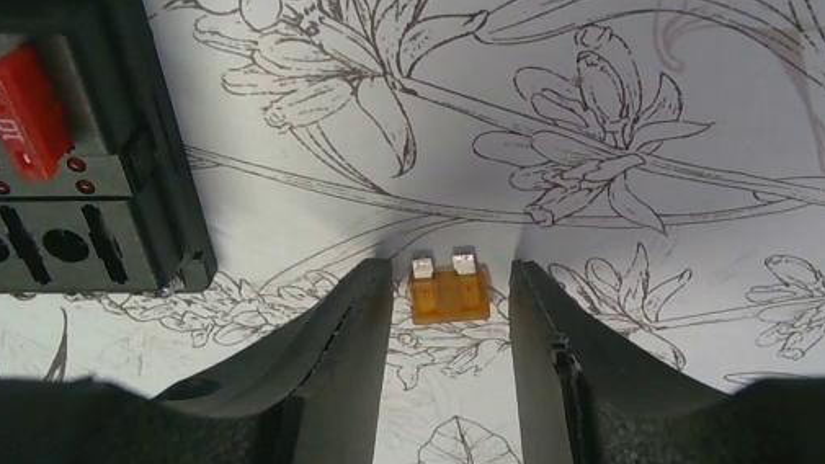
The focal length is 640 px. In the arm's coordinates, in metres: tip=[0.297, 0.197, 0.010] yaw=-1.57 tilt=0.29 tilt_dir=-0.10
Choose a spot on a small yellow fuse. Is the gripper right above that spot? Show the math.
Small yellow fuse: pixel (445, 294)
Going straight down, the gripper lands at: (434, 270)
Error right in the image ≈ 0.003 m
Error up in the image ≈ -0.006 m
Image right, in the arm's axes = (cos(yaw), sin(yaw)) = (cos(-1.57), sin(-1.57)) = (0.001, -1.000)
Image up, in the arm's axes = (-sin(yaw), cos(yaw)) = (1.000, 0.001)
Move = error right * image right + error up * image up = 0.003 * (0.001, -1.000) + (-0.006) * (1.000, 0.001) = (-0.006, -0.003) m
New position = tip + move = (0.297, 0.197) + (-0.006, -0.003) = (0.291, 0.194) m
Length of the move = sqrt((-0.006)^2 + (-0.003)^2) = 0.007 m
Lined up (within 0.02 m)? 0.007 < 0.02, so yes
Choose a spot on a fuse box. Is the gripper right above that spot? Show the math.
Fuse box: pixel (64, 193)
Going straight down, the gripper lands at: (434, 270)
Error right in the image ≈ -0.064 m
Error up in the image ≈ 0.035 m
Image right, in the arm's axes = (cos(yaw), sin(yaw)) = (cos(-1.57), sin(-1.57)) = (0.001, -1.000)
Image up, in the arm's axes = (-sin(yaw), cos(yaw)) = (1.000, 0.001)
Move = error right * image right + error up * image up = -0.064 * (0.001, -1.000) + 0.035 * (1.000, 0.001) = (0.035, 0.064) m
New position = tip + move = (0.297, 0.197) + (0.035, 0.064) = (0.332, 0.261) m
Length of the move = sqrt(0.035^2 + 0.064^2) = 0.073 m
Lined up (within 0.02 m)? 0.073 >= 0.02, so no
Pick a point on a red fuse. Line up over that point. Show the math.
Red fuse: pixel (13, 90)
Going straight down, the gripper lands at: (434, 270)
Error right in the image ≈ -0.059 m
Error up in the image ≈ 0.060 m
Image right, in the arm's axes = (cos(yaw), sin(yaw)) = (cos(-1.57), sin(-1.57)) = (0.001, -1.000)
Image up, in the arm's axes = (-sin(yaw), cos(yaw)) = (1.000, 0.001)
Move = error right * image right + error up * image up = -0.059 * (0.001, -1.000) + 0.060 * (1.000, 0.001) = (0.060, 0.059) m
New position = tip + move = (0.297, 0.197) + (0.060, 0.059) = (0.357, 0.256) m
Length of the move = sqrt(0.060^2 + 0.059^2) = 0.084 m
Lined up to begin with (within 0.02 m)? 0.084 >= 0.02, so no
